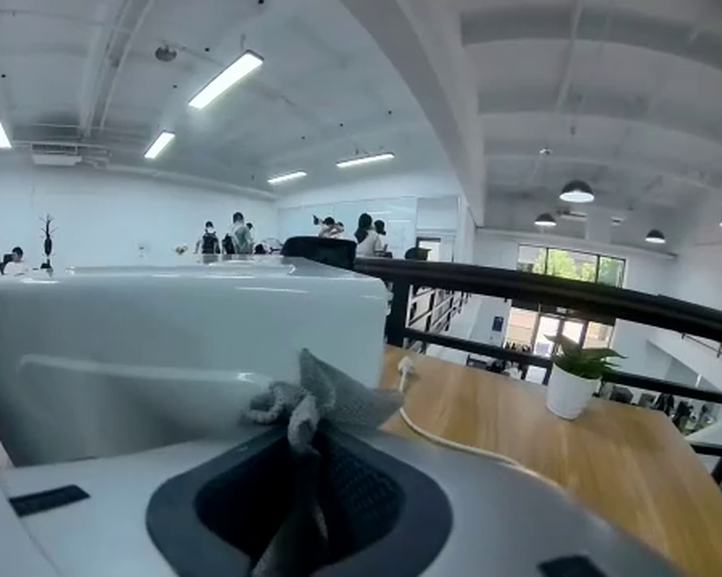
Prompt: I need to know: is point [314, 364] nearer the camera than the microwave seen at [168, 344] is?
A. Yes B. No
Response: B. No

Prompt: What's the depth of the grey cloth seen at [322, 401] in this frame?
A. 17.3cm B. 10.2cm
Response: B. 10.2cm

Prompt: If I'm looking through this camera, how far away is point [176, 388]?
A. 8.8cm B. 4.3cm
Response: A. 8.8cm

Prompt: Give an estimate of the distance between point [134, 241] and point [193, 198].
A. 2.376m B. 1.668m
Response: B. 1.668m

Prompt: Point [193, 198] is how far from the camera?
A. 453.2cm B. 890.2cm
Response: A. 453.2cm

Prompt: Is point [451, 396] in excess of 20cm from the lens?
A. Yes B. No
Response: A. Yes

